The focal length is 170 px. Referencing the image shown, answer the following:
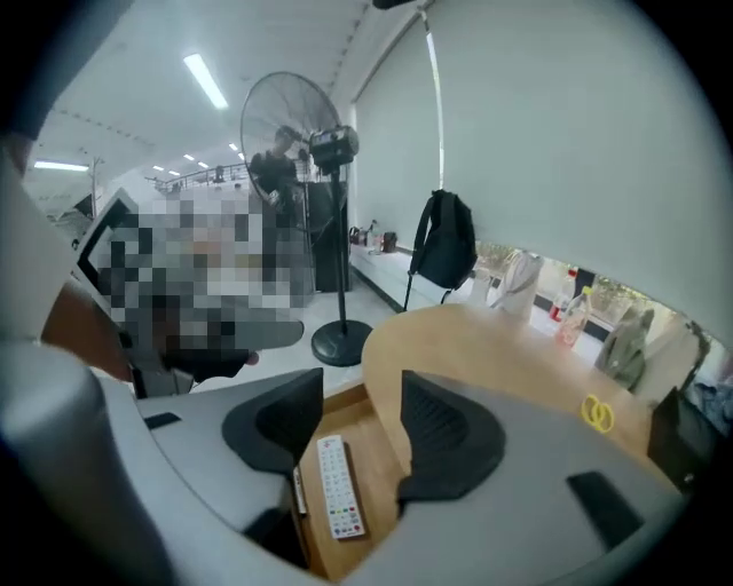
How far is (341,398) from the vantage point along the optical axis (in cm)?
32.6

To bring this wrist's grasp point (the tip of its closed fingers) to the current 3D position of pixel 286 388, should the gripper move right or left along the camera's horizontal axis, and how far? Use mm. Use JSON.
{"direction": "left", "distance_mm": 27}

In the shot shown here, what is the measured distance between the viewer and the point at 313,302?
1581 millimetres

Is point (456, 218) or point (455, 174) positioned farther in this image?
point (455, 174)

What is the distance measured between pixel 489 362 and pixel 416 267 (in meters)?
0.765

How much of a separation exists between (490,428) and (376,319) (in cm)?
128.7

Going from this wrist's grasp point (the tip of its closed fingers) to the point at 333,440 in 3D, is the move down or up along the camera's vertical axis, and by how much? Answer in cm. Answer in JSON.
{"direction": "down", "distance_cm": 23.5}

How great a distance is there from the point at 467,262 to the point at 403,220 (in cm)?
85.6

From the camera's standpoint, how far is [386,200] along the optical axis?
65.33 inches

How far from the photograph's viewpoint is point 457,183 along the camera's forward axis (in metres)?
0.839

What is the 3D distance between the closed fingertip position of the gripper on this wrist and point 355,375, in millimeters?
810

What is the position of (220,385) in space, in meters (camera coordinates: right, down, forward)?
(-0.765, 0.525, 0.693)

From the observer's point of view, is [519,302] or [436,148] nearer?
[519,302]

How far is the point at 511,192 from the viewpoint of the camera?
1.879ft

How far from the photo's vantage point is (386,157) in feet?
4.858

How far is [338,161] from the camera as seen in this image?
2.158 feet

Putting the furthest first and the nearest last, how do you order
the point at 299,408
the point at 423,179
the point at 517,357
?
the point at 423,179, the point at 517,357, the point at 299,408

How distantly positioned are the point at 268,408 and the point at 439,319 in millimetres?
485

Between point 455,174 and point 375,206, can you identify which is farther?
point 375,206

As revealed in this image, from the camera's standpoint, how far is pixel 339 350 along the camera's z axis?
36.26 inches

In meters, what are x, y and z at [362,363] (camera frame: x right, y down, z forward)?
(-0.002, 0.153, 0.329)

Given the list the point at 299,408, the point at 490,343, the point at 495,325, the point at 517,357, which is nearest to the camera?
the point at 299,408

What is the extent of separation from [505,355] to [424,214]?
791 millimetres

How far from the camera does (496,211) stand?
66.8 cm

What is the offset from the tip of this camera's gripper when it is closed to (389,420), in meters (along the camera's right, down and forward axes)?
(0.046, 0.144, 0.110)

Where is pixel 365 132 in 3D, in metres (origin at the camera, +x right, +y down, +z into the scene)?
(0.031, -1.956, 1.743)

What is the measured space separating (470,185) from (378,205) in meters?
1.210
